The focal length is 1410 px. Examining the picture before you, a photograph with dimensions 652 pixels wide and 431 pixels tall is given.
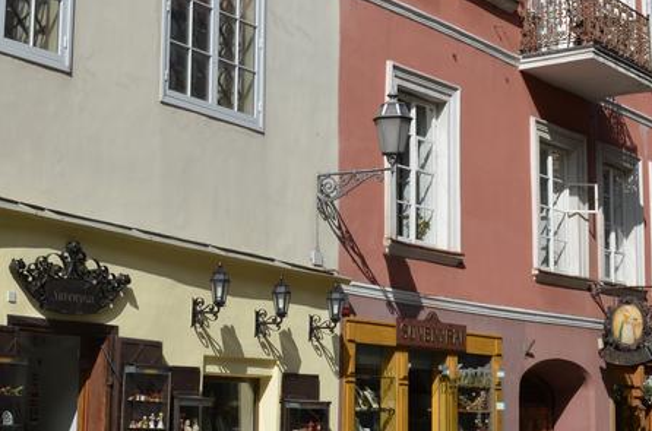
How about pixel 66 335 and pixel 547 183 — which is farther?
pixel 547 183

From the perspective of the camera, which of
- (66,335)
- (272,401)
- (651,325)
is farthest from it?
(651,325)

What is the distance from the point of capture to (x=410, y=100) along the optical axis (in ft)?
60.8

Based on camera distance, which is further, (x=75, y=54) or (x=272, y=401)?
(x=272, y=401)

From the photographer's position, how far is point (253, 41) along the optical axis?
15.7 m

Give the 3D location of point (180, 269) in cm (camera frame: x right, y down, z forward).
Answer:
(-147, 55, 1423)

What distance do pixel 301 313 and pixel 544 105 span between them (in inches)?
274

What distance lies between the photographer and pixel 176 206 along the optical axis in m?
14.3

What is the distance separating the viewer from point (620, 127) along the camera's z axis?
23.5 m

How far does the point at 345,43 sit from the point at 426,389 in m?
4.65

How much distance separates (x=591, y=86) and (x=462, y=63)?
11.1 feet

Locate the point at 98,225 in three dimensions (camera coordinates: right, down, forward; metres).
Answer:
(-2.11, 0.10, 13.00)

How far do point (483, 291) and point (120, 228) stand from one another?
739 centimetres

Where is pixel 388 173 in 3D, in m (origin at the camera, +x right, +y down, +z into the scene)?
(0.74, -0.52, 17.27)

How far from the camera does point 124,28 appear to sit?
13.8 metres

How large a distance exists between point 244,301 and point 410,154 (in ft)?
13.7

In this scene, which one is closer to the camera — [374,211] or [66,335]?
[66,335]

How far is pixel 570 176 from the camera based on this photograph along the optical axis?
2236 centimetres

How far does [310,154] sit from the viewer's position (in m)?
16.4

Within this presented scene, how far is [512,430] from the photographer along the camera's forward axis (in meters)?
19.8

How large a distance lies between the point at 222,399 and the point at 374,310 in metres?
2.71

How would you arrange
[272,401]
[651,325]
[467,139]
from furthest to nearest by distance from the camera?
1. [651,325]
2. [467,139]
3. [272,401]

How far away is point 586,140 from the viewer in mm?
22516
